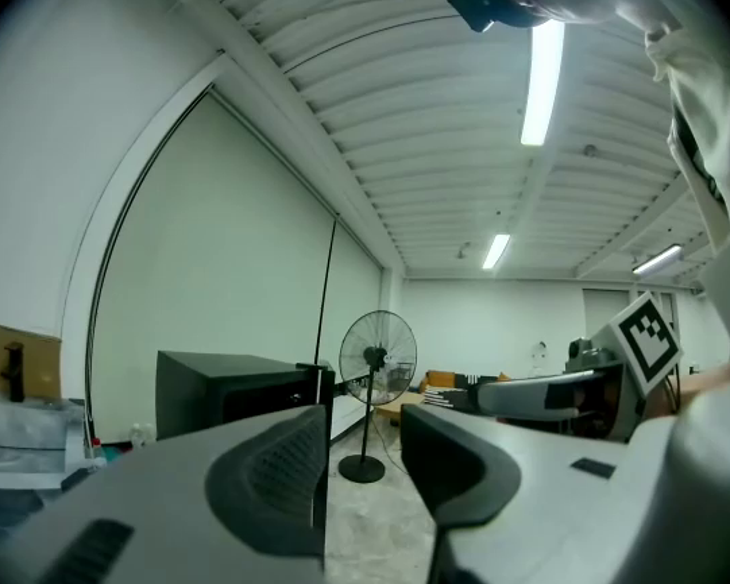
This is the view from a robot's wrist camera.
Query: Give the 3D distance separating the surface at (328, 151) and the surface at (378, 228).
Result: 1.39 m
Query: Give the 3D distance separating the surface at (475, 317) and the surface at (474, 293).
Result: 0.51 m
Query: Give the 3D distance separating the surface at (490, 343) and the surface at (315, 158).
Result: 4.06 m
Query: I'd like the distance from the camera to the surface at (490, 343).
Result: 3.51 m
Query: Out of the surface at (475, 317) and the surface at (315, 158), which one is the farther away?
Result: The surface at (475, 317)
